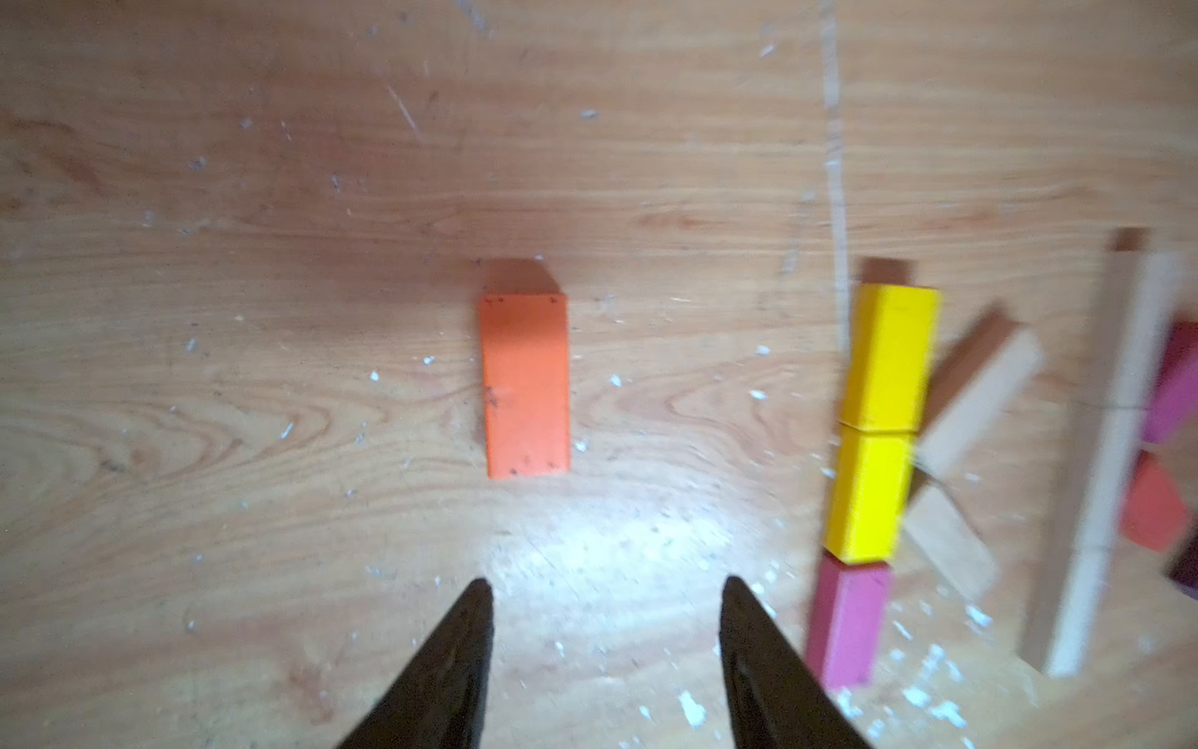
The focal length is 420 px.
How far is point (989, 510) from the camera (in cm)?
23.3
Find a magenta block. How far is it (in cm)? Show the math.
Location: (850, 586)
Opposite edges: (811, 616), (880, 629)
Apparent size = sqrt((880 - 811)**2 + (629 - 616)**2) = 70 px
True size ~ 3.4 cm
Depth = focal length * true size / apparent size = 420 * 3.4 / 70 = 20.4 cm
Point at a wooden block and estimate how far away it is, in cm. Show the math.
Location: (521, 321)
Opposite edges: (522, 294), (527, 475)
Apparent size = sqrt((527 - 522)**2 + (475 - 294)**2) = 181 px
True size ~ 6.0 cm
Depth = focal length * true size / apparent size = 420 * 6.0 / 181 = 13.9 cm
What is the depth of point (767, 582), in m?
0.203
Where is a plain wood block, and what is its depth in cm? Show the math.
Location: (938, 528)
Opposite edges: (923, 554), (967, 521)
Apparent size = sqrt((967 - 923)**2 + (554 - 521)**2) = 55 px
True size ~ 2.9 cm
Depth = focal length * true size / apparent size = 420 * 2.9 / 55 = 22.1 cm
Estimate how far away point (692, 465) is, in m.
0.183
